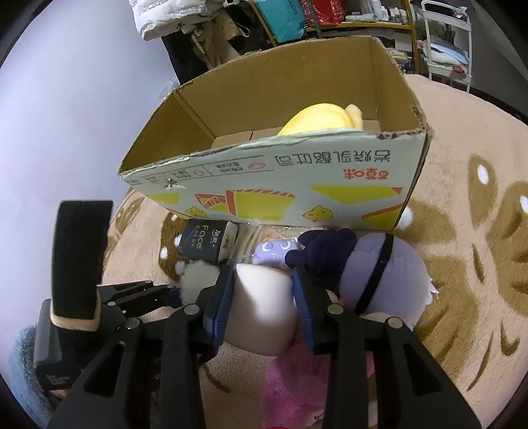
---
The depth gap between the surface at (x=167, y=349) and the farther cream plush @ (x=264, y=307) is 0.046m.
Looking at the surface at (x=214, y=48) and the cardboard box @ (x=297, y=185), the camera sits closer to the cardboard box @ (x=297, y=185).
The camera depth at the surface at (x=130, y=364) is 0.042m.
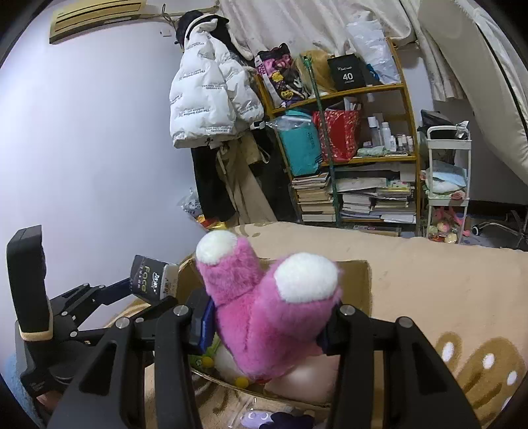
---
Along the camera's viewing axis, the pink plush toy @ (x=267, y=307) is 0.066m out.
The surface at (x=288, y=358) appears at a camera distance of 0.070m.
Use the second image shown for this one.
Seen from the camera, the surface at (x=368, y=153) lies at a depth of 0.835m.
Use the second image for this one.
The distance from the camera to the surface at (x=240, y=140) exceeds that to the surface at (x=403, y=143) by 0.341m.
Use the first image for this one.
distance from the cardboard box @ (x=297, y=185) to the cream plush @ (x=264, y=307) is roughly 0.071m
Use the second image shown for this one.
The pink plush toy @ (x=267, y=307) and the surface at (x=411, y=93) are 1.213m apart.
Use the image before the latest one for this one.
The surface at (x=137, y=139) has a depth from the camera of 0.180m.
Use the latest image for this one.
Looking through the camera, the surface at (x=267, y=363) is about 0.068m away.
